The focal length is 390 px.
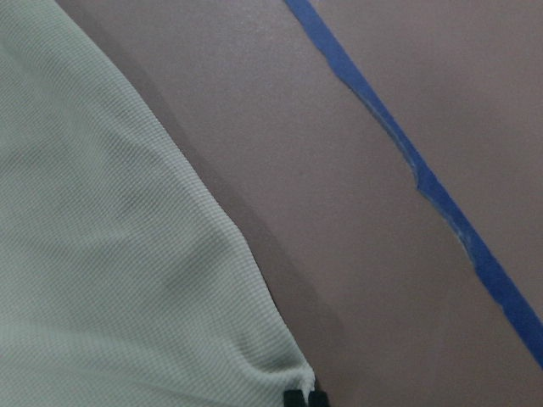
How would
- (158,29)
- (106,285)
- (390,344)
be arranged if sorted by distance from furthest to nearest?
(158,29)
(106,285)
(390,344)

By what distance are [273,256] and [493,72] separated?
0.125m

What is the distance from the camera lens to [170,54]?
0.665ft

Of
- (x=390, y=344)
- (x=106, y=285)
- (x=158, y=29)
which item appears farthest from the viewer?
(x=158, y=29)

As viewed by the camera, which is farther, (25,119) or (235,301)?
(25,119)

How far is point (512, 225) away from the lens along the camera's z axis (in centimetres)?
15.9

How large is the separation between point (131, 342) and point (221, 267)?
55 millimetres

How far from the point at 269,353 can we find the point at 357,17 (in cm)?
15.7

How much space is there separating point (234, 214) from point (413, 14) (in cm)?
12.4

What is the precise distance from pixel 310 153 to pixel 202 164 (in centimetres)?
5.3

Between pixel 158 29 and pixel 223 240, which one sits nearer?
pixel 223 240

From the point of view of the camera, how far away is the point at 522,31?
0.557ft

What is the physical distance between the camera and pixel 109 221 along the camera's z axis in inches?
7.53

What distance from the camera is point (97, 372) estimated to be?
180 mm

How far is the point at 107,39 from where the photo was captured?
0.212m

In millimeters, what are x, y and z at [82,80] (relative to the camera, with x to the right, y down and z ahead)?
(-96, -61, 197)

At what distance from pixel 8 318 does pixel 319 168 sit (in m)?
0.172

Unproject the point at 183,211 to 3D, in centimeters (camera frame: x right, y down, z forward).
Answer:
(-4.0, 0.4, 17.7)

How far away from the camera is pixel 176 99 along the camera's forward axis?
19.8 cm

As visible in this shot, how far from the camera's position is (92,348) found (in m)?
0.181

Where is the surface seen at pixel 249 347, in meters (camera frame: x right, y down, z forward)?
(-0.010, 0.060, 0.162)

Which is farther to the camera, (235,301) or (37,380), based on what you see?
(37,380)

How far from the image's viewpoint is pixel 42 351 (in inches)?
7.39
